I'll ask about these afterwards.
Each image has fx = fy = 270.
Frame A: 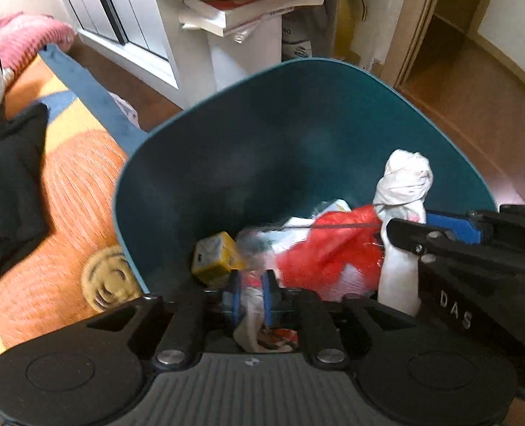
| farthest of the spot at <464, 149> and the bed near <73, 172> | The spot at <464, 149> |
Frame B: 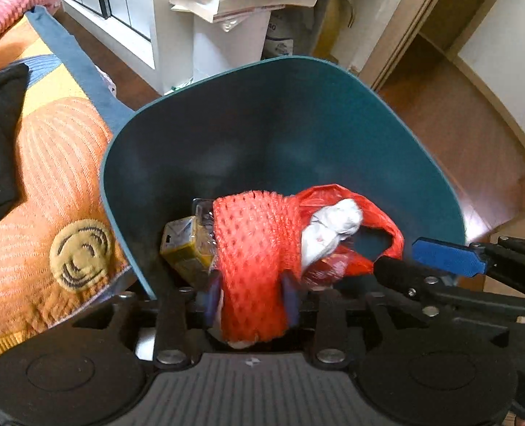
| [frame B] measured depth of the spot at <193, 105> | 181 millimeters |
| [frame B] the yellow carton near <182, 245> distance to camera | 264 millimeters |
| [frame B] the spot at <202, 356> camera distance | 60 millimeters |
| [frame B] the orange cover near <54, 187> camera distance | 182 millimeters |
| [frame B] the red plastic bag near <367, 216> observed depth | 257 millimeters |
